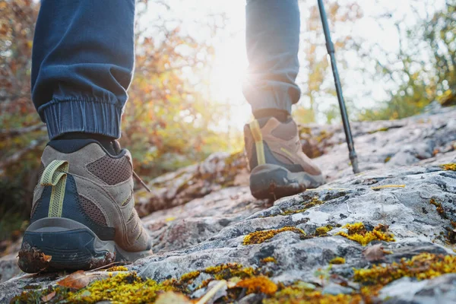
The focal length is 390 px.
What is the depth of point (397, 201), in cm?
42.3
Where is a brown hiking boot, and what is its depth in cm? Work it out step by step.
Position in the image: (83, 210)
Endpoints: (69, 269), (98, 143)
Size in pixels = sqrt((98 - 69)^2 + (269 - 143)^2) = 129 px
Physical size ≈ 14.7 cm
Depth = focal length * physical size / size in pixels = 390 * 14.7 / 129 = 44.4 cm
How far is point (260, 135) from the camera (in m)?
0.641
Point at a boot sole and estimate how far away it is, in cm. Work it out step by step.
Position in the image: (67, 248)
Endpoints: (23, 245), (150, 252)
Size in pixels = sqrt((150 - 23)^2 + (252 - 245)^2) = 127 px
Physical size ≈ 13.6 cm
Depth = focal length * physical size / size in pixels = 390 * 13.6 / 127 = 41.8 cm
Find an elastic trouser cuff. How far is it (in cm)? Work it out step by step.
Position in the image: (81, 117)
Endpoints: (40, 115), (120, 118)
Size in pixels = sqrt((120 - 40)^2 + (118 - 115)^2) = 80 px
Physical size ≈ 9.3 cm
Depth = focal length * physical size / size in pixels = 390 * 9.3 / 80 = 45.3 cm
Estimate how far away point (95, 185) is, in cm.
46.0
